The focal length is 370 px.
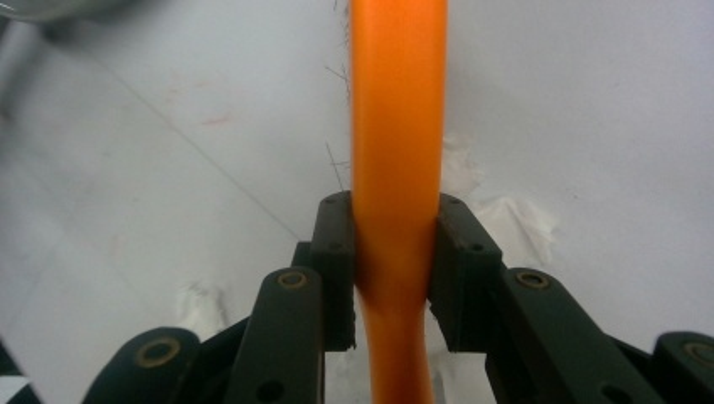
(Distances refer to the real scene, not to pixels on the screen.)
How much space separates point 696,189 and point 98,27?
12.92 inches

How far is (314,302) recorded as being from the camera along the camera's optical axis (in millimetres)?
65

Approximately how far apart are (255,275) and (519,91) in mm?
152

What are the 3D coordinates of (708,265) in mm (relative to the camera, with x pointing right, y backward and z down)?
(124, -129, 23)

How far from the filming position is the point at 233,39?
0.203 meters

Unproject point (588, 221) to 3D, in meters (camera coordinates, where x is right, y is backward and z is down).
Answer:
(0.090, -0.141, 0.008)

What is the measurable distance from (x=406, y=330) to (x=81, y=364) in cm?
23.7

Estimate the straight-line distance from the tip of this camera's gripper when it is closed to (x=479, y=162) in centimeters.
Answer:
6.6

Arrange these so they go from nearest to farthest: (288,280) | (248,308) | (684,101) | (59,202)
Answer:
(288,280), (684,101), (248,308), (59,202)

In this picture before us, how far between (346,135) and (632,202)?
120 mm

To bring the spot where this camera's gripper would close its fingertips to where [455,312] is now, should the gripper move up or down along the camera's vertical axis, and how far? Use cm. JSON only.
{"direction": "down", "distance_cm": 1.7}

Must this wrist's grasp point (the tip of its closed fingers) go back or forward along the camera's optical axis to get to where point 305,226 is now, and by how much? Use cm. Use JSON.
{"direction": "forward", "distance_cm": 6.9}

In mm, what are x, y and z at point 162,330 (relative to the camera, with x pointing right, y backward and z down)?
(-33, -61, 22)

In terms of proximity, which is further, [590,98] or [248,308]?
[248,308]

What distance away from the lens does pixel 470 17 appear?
161 millimetres

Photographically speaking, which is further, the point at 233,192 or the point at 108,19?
the point at 108,19

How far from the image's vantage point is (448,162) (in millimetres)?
160

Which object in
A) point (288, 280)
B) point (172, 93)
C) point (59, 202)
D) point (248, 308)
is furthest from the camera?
point (59, 202)

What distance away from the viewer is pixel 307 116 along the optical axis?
0.185m

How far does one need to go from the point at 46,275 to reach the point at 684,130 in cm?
35.2

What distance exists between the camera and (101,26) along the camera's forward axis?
237 mm

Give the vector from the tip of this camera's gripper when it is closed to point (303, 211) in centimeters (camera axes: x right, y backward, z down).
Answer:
(-3.5, -7.0, -0.2)

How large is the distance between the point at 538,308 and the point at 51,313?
29.5 centimetres

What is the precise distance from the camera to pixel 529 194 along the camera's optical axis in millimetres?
149

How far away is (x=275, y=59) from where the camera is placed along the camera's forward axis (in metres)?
0.193

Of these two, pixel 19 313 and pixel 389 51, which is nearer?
pixel 389 51

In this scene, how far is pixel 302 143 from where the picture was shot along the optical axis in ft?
0.606
